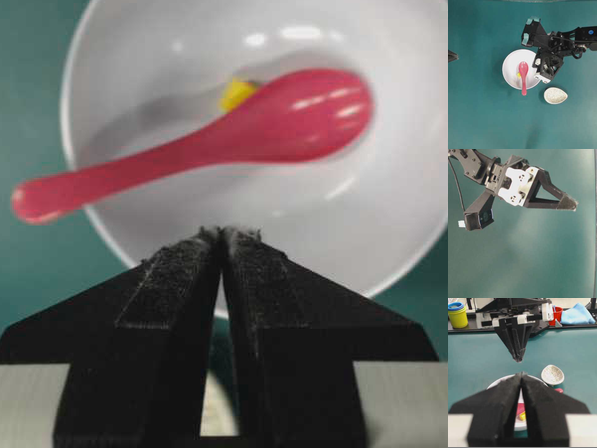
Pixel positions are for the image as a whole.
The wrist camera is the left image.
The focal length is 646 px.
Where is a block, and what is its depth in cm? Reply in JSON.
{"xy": [236, 93], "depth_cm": 28.8}
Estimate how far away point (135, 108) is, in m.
0.286
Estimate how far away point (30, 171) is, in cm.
33.1
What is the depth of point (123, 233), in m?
0.264
